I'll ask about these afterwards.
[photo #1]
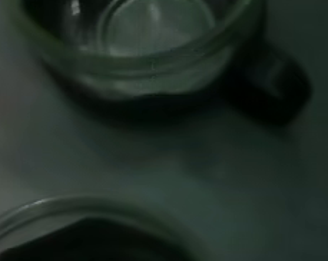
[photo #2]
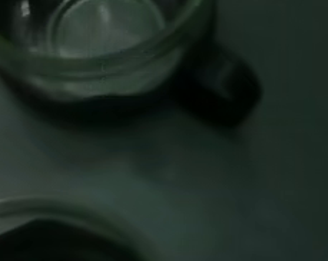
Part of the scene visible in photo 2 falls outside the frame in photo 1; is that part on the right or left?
right
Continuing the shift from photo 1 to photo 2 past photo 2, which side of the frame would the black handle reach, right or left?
left
